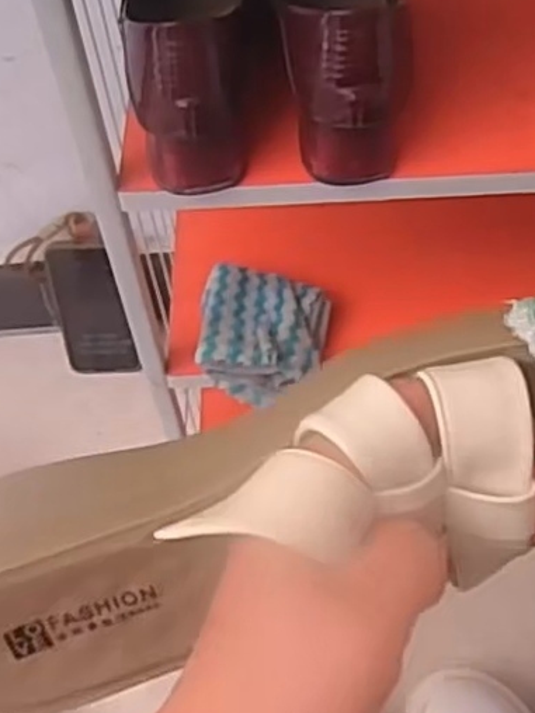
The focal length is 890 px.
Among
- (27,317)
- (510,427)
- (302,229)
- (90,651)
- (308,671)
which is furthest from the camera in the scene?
(27,317)

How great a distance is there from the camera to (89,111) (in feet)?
1.432

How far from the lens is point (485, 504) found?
0.274 m

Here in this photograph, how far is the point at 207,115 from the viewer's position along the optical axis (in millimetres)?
445

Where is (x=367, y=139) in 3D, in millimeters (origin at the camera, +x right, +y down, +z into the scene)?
(53, -114, 457)

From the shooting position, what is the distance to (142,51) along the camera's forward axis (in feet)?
1.417

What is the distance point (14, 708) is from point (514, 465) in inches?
7.23

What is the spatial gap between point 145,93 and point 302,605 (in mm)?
294

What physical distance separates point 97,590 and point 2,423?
2.222 feet

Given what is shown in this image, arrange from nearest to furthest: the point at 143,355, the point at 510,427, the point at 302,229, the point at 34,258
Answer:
the point at 510,427 < the point at 143,355 < the point at 302,229 < the point at 34,258

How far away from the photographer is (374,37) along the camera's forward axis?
42.4cm

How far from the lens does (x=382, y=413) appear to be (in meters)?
0.262

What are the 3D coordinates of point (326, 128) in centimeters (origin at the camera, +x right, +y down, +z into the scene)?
(3.1, -12.1, 45.8)

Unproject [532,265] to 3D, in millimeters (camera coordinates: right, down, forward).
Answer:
(230, -79, 765)

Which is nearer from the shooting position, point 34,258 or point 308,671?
point 308,671

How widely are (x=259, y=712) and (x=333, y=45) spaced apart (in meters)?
0.310

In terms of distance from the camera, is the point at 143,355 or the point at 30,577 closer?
the point at 30,577

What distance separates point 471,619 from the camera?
78.4cm

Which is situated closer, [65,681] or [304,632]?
[304,632]

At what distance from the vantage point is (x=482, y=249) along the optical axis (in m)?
0.772

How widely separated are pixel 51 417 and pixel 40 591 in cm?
65.5

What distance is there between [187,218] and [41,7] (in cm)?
35.2

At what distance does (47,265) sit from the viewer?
897 millimetres
